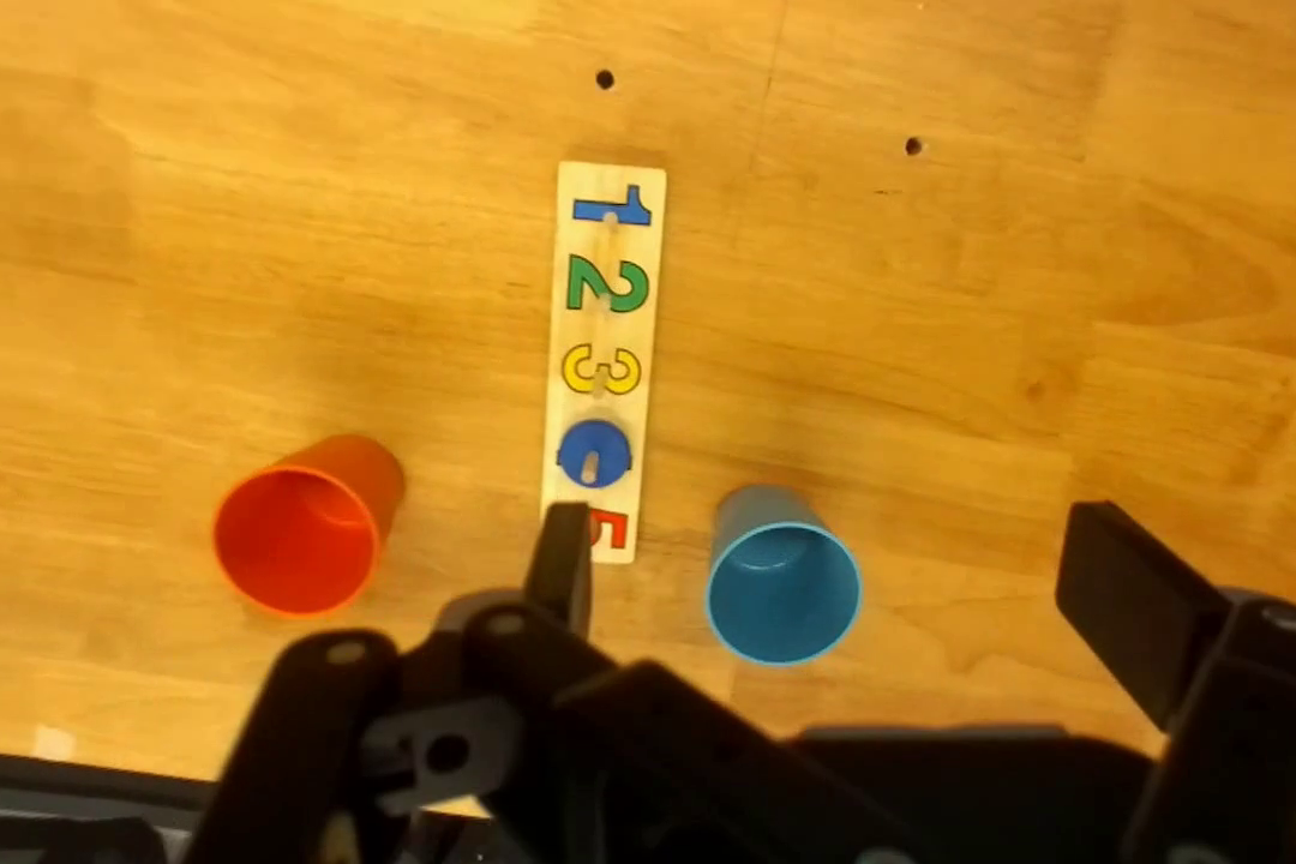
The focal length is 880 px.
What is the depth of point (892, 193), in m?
0.46
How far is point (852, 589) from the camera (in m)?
0.45
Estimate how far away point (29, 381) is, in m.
0.48
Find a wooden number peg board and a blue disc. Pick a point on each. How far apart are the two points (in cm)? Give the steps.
Wooden number peg board: at (610, 211), depth: about 45.6 cm
Blue disc: at (594, 436), depth: about 47.9 cm
Offset across the image: about 11.7 cm
Depth offset = 47.9 - 45.6 = 2.3 cm
Total distance = sqrt(offset across the image^2 + depth offset^2) = sqrt(11.7^2 + 2.3^2) = 11.9 cm
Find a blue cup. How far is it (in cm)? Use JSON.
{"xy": [781, 598], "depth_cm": 49.7}
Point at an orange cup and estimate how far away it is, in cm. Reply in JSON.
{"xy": [301, 523], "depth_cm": 48.0}
